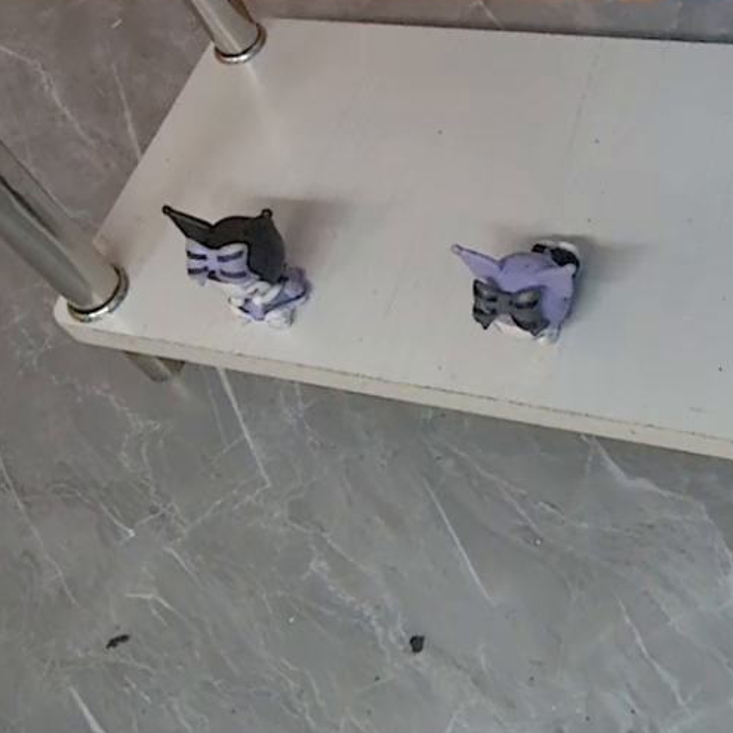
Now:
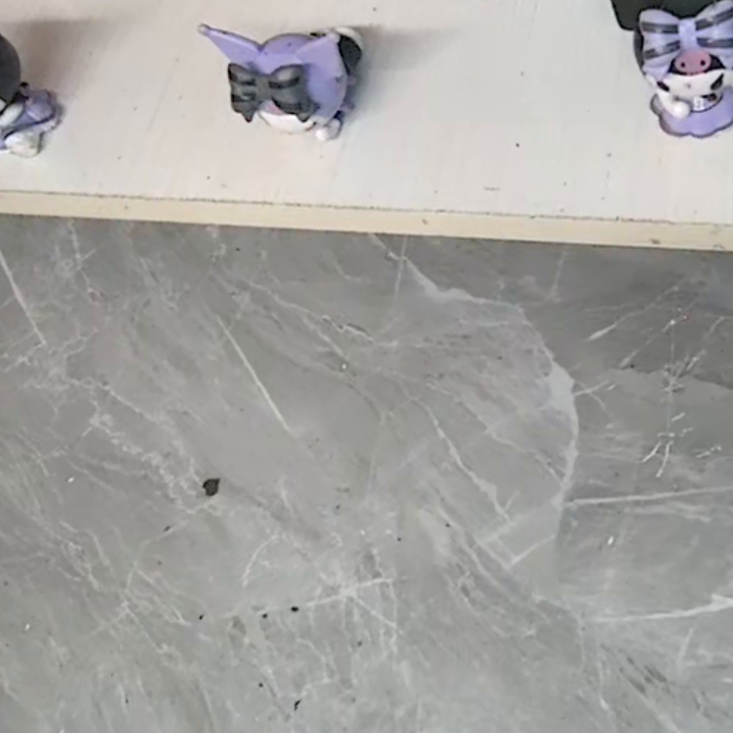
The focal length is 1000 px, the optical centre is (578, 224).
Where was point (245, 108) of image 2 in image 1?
[484, 319]
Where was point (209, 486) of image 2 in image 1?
[415, 642]
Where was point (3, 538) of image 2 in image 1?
[231, 668]
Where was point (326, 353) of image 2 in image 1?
[523, 527]
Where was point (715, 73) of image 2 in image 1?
out of view
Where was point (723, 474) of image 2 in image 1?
out of view
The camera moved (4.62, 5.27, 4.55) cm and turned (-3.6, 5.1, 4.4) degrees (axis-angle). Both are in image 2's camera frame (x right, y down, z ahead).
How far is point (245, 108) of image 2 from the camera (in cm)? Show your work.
In image 1: (484, 319)
Lens distortion: small, but non-square pixels can throw off triangulation
Estimated depth ~ 35.1 cm
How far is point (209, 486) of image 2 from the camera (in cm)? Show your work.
In image 1: (415, 642)
Lens distortion: small, but non-square pixels can throw off triangulation
Estimated depth ~ 38.7 cm
